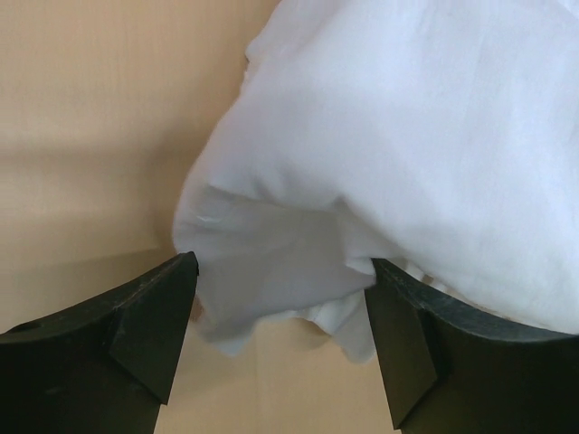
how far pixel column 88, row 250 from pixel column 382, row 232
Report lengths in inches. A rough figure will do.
5
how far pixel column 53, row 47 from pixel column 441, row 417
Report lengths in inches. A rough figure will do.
7
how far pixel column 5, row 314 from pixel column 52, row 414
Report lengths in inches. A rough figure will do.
4
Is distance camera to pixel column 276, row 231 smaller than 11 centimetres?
No.
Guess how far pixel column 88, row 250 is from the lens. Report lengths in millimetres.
144
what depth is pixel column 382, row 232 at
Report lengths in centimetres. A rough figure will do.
11
